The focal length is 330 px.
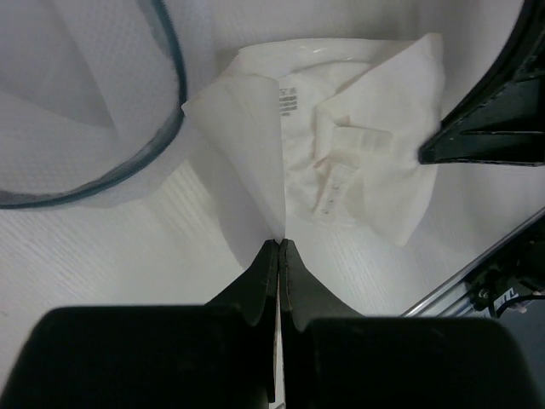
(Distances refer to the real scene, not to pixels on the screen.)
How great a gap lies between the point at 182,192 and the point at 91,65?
10.2 cm

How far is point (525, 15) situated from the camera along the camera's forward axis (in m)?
0.204

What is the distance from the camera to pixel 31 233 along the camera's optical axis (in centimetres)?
22.6

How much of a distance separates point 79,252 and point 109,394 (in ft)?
0.820

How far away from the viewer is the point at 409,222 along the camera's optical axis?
278mm

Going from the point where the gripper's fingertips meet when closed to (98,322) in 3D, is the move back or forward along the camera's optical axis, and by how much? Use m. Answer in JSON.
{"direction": "back", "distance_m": 0.116}

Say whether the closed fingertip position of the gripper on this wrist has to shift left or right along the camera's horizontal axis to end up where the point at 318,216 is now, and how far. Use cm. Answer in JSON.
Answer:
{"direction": "right", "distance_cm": 3.5}

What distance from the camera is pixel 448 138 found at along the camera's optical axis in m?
0.243

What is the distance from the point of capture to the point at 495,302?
0.460 meters

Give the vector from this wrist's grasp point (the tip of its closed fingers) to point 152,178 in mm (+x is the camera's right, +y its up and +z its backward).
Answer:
(-91, 38, -93)

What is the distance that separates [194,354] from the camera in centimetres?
3.1

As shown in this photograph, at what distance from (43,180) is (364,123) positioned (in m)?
0.231

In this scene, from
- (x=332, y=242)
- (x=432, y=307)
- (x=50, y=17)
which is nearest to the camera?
(x=50, y=17)

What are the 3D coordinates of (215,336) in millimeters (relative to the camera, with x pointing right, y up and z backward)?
(-6, -13, -33)

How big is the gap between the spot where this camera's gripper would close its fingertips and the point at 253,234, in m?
0.142

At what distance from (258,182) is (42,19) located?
166 millimetres

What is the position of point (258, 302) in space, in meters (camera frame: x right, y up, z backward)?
(-0.004, -0.023, -0.079)

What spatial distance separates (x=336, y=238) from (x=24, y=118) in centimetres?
26.2

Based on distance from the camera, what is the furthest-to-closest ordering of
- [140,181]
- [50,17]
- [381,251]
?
[381,251]
[140,181]
[50,17]

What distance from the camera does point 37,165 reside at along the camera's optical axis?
21.3 centimetres

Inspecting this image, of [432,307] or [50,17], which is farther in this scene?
[432,307]

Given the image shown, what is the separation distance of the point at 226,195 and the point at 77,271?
12.5cm

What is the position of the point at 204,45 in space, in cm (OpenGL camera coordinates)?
(-4.9, 10.8, -22.3)

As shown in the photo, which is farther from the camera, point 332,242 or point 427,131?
point 332,242

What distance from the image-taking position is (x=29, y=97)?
0.198m

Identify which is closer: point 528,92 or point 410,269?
point 528,92

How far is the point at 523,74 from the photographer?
19.8cm
